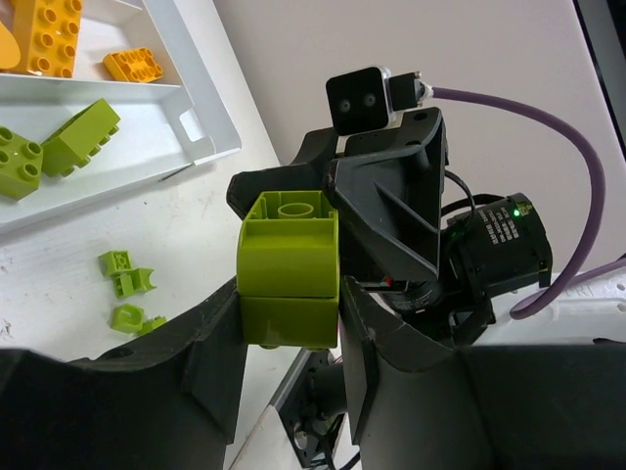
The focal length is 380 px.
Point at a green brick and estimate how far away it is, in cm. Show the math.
Position in the image: (21, 154)
Edges: (21, 137), (21, 198)
Apparent span = 198 - 137 = 61 px
Real span ≈ 3.6 cm
Depth = focal length · real span / apparent span = 380 · 3.6 / 61 = 22.4 cm
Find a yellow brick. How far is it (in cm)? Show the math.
Position in the image: (131, 64)
Edges: (130, 49), (135, 82)
Apparent span = √((135 - 130)² + (82 - 49)²) = 33 px
Real span ≈ 3.2 cm
Depth = focal length · real span / apparent span = 380 · 3.2 / 33 = 36.8 cm
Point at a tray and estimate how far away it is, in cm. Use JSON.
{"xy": [177, 126], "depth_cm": 41.1}
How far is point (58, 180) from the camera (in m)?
0.263
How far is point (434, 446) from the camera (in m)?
0.046
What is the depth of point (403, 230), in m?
0.181
